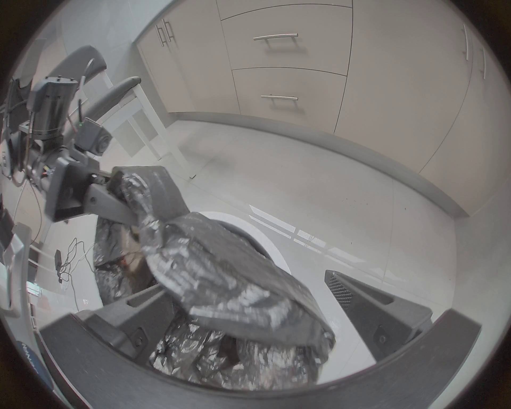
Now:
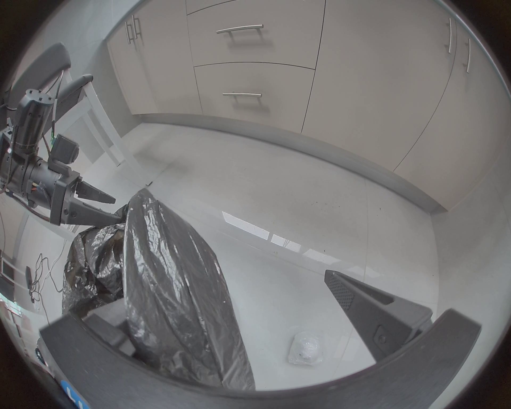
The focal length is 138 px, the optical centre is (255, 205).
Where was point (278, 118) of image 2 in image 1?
[312, 119]
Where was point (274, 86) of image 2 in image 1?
[309, 91]
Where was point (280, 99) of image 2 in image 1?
[315, 103]
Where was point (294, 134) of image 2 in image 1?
[327, 134]
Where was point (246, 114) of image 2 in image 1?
[282, 115]
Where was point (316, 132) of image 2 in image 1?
[347, 133]
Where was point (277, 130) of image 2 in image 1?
[311, 130]
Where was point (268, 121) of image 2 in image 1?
[303, 121]
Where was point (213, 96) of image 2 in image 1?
[251, 98]
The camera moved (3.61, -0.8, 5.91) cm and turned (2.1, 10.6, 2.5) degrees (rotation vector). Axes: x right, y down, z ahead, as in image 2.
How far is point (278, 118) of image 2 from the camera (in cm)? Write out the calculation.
In image 1: (312, 119)
Lens distortion: too large to triangulate
Depth ≈ 44.3 cm
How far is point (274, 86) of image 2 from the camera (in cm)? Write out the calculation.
In image 1: (309, 91)
Lens distortion: too large to triangulate
Depth ≈ 35.7 cm
